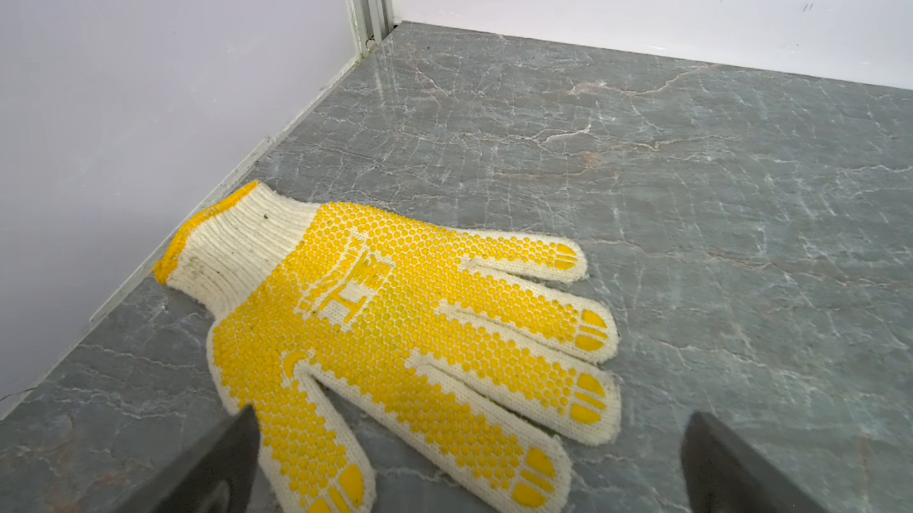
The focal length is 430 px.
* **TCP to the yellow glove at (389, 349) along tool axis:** 8.9 centimeters
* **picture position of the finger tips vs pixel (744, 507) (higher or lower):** Higher
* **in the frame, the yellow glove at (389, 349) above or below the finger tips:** Above
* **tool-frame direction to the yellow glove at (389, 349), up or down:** Down
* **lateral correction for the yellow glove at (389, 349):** Left: 3.0 centimeters
